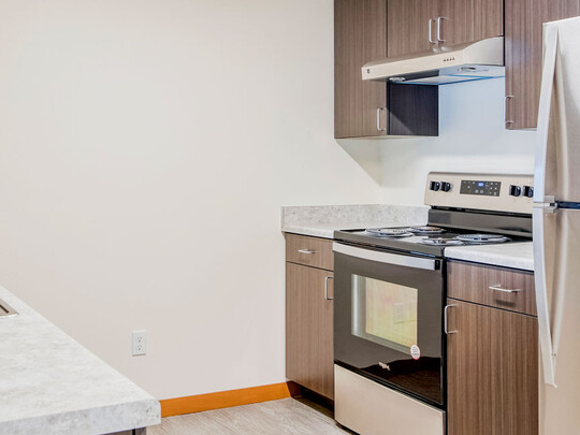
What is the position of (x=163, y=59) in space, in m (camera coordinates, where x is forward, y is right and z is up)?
(3.68, -0.62, 0.78)

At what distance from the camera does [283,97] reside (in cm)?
405

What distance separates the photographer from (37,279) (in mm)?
3418

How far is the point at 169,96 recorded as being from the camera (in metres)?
3.70

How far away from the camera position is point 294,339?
404 centimetres

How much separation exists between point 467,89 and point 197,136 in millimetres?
1355

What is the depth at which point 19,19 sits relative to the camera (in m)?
3.30

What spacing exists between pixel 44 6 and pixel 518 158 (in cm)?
224

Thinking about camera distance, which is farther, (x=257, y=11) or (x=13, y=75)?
(x=257, y=11)

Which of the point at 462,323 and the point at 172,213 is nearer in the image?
the point at 462,323

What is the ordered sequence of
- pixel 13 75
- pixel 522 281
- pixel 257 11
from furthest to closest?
pixel 257 11 > pixel 13 75 > pixel 522 281

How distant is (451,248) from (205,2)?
1798 millimetres

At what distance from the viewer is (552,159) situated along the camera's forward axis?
87.6 inches

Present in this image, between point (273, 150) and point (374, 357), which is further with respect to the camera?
point (273, 150)

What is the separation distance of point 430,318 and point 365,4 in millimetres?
1731

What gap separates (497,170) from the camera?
3.54m

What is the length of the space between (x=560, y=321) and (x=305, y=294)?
1840 millimetres

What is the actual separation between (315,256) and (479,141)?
38.4 inches

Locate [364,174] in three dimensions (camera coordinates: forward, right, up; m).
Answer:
(4.31, 0.42, 0.25)

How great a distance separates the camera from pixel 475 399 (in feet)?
9.42

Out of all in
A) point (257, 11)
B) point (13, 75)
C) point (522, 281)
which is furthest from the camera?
point (257, 11)

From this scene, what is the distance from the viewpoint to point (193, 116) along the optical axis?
378cm

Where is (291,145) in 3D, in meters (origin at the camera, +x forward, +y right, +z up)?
(4.09, 0.01, 0.39)
